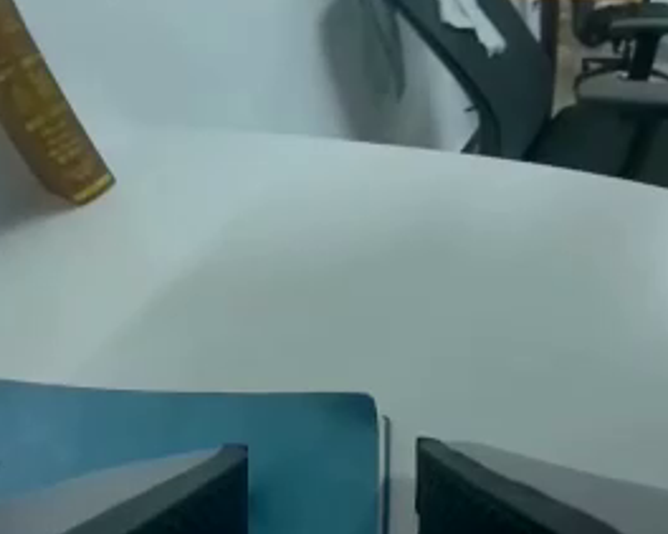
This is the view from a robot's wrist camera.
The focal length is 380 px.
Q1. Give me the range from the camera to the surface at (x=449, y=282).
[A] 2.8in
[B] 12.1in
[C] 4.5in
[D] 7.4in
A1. [D] 7.4in

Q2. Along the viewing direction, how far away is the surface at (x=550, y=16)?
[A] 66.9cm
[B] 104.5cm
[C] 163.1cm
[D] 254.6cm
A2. [B] 104.5cm

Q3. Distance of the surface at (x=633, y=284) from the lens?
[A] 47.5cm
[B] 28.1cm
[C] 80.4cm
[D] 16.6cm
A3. [D] 16.6cm

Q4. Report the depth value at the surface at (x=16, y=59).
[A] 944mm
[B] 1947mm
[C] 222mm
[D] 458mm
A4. [C] 222mm

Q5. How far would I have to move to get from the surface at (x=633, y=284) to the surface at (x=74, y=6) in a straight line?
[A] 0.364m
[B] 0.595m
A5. [B] 0.595m

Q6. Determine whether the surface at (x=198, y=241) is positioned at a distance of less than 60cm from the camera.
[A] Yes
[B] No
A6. [A] Yes

